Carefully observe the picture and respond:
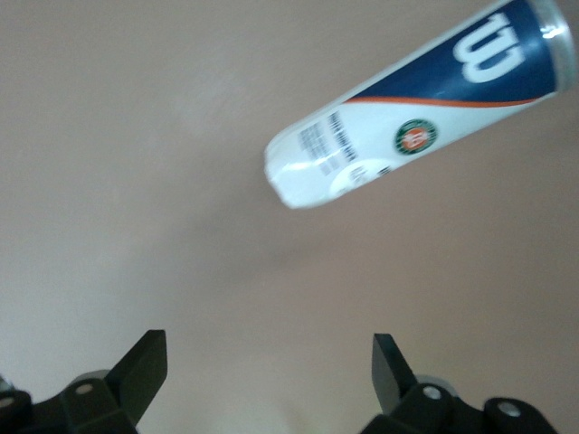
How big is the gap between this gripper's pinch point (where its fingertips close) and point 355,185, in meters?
0.161

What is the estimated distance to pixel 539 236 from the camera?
0.327 m

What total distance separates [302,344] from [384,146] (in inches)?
12.51

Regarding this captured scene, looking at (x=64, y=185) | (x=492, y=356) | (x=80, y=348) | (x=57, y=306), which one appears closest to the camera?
(x=492, y=356)

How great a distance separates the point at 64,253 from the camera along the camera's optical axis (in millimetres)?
507

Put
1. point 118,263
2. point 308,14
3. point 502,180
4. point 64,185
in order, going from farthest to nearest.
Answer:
point 118,263 → point 64,185 → point 502,180 → point 308,14

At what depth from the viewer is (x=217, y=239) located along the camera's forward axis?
16.72 inches

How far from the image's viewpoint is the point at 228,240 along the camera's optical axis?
1.382ft

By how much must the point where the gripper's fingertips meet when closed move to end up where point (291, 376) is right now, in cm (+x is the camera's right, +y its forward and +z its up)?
(0.9, 34.8, -16.6)

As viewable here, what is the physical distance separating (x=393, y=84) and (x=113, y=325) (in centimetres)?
55.0

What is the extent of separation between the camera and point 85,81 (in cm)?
36.6

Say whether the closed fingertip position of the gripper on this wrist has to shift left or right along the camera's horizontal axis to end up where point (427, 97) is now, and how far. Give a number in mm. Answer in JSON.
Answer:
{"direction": "right", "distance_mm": 100}

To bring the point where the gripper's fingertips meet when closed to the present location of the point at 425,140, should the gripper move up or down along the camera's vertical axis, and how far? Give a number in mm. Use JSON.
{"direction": "up", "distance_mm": 119}

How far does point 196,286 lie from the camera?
18.59 inches

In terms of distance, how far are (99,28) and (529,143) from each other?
407 mm

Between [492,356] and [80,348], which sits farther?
[80,348]

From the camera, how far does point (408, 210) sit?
347 millimetres

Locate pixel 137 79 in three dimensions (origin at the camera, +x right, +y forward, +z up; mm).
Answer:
(-156, 351, 143)

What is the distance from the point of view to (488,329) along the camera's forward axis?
15.34 inches

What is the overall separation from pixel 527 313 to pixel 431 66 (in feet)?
0.952

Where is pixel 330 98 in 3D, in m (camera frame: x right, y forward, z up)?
(0.034, 0.315, 0.111)

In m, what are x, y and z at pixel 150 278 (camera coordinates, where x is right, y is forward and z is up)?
(-0.198, 0.488, -0.081)

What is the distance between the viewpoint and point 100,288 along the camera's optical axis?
52.6cm

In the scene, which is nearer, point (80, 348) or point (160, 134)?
point (160, 134)

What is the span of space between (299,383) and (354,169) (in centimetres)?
37.6

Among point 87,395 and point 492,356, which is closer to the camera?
point 87,395

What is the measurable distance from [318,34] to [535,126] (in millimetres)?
194
